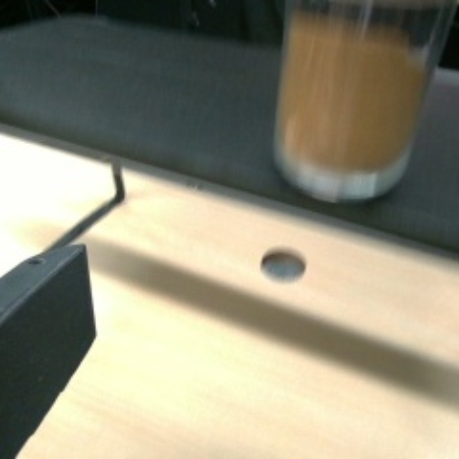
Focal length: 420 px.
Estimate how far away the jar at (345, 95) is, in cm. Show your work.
Physical span ≈ 6.1 cm
Endpoints: (280, 89), (421, 104)
Apparent span = sqrt((421 - 280)^2 + (104 - 89)^2) = 142 px
Distance from the camera = focal length * physical span / apparent span = 420 * 6.1 / 142 = 18.0 cm
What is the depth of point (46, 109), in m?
0.24
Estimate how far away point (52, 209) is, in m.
0.47
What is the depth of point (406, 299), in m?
0.39
